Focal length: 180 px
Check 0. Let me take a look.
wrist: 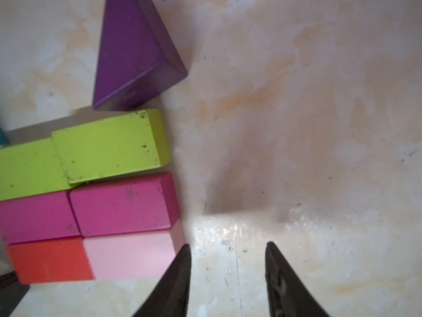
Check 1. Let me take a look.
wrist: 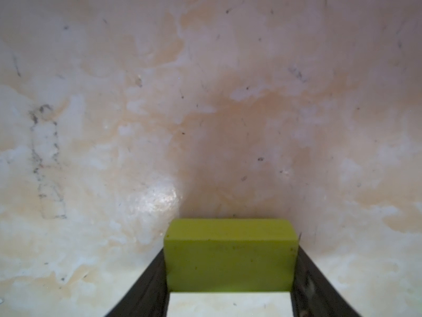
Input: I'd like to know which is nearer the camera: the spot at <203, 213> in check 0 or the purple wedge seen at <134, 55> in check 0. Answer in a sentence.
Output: The spot at <203, 213> in check 0 and the purple wedge seen at <134, 55> in check 0 differ in depth, and the closer of them is the purple wedge seen at <134, 55> in check 0.
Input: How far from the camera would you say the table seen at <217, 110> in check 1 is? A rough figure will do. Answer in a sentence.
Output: The camera is separated from the table seen at <217, 110> in check 1 by 8 cm.
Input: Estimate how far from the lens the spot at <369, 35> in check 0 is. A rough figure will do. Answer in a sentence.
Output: The range from the camera to the spot at <369, 35> in check 0 is 8 cm.
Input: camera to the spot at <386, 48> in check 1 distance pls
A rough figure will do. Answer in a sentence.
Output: The depth of the spot at <386, 48> in check 1 is 7 cm.
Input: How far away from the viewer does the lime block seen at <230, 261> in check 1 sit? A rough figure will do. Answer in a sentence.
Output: Along the camera's viewing axis, the lime block seen at <230, 261> in check 1 is 8 cm out.
